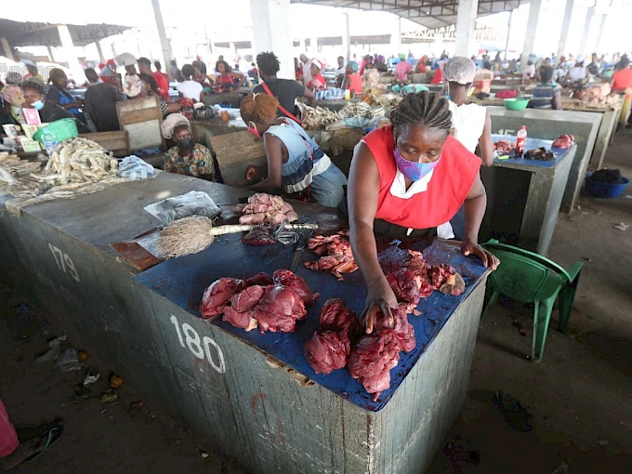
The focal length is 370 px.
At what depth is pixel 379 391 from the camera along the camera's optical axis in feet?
4.08

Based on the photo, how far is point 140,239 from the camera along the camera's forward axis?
2.34 meters

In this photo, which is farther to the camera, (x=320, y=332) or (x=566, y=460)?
(x=566, y=460)

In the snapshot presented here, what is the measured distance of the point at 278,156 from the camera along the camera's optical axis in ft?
10.5

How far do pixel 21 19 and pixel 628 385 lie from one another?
2160 centimetres

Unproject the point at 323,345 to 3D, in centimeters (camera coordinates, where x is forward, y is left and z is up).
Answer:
(132, -3, -39)

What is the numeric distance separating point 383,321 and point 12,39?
1075 inches

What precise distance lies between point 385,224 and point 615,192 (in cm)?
618

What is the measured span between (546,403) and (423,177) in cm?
220

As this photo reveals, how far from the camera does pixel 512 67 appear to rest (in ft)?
60.8

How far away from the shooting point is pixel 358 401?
1224 millimetres

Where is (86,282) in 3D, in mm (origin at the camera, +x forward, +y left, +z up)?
(2614, 1656, -325)

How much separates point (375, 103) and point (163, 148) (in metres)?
3.94

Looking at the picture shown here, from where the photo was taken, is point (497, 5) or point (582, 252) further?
point (497, 5)

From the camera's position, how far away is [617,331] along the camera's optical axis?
3542mm

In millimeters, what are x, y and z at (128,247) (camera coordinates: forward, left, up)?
(2217, 1145, -65)

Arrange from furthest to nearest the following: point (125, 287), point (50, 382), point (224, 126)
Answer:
point (224, 126), point (50, 382), point (125, 287)

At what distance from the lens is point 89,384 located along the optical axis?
3218 millimetres

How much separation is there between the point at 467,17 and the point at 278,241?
42.1 feet

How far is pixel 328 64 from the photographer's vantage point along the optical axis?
26509 millimetres

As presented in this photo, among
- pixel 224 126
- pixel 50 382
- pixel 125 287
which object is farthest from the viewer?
pixel 224 126

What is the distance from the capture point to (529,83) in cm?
1128
